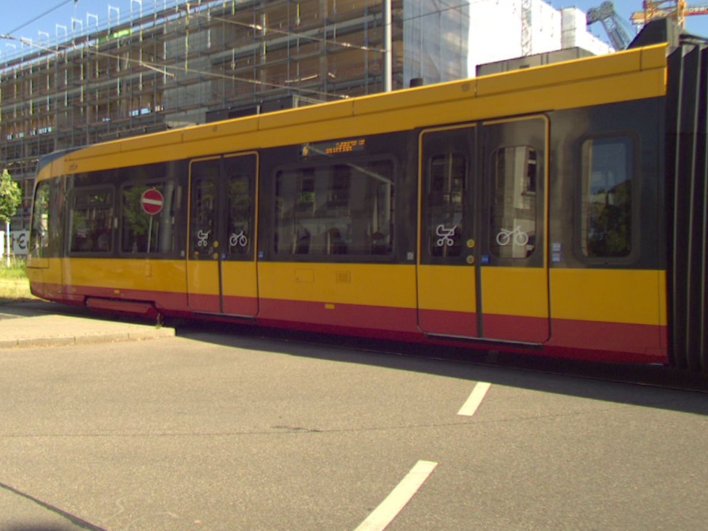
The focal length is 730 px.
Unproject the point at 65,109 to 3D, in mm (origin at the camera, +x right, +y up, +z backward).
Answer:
(-29034, 15279, -69064)

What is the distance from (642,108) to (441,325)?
3.00m

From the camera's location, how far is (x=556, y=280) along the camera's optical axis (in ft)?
26.3

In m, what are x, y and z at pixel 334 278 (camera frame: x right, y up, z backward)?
(-0.28, -0.16, -9.60)

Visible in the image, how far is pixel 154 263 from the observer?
11699 mm

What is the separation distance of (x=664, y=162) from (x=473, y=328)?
2.49 m

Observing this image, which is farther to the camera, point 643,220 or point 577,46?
point 577,46

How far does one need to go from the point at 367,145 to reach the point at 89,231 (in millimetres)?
6194

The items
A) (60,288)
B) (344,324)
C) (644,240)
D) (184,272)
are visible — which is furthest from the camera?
(60,288)

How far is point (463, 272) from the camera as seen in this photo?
8.57 meters

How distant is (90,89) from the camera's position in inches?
2551

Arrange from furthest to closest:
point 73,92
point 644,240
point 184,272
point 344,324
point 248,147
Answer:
1. point 73,92
2. point 184,272
3. point 248,147
4. point 344,324
5. point 644,240

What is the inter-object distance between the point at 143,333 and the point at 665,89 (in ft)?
23.1

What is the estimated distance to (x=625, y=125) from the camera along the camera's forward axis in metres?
7.78

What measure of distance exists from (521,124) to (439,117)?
3.11ft

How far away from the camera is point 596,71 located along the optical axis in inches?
314

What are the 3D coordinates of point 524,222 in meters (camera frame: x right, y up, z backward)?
(1.80, 0.47, -8.43)

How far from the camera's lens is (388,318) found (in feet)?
30.2

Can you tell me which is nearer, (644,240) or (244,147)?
(644,240)

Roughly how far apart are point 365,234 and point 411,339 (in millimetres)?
1422

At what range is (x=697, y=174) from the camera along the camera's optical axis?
24.1 feet

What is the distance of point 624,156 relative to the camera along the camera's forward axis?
25.4 ft

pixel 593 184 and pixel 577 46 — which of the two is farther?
pixel 577 46
